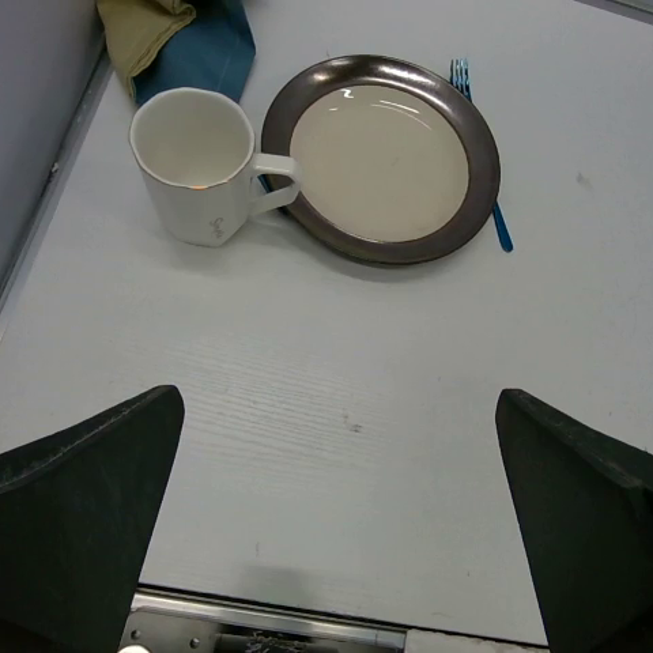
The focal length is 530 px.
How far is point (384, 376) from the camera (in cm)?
45.0
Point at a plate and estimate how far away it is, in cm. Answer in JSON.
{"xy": [396, 153], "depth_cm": 51.5}
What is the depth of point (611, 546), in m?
0.082
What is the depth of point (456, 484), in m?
0.434
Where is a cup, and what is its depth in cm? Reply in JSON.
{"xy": [191, 135], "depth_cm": 38.5}
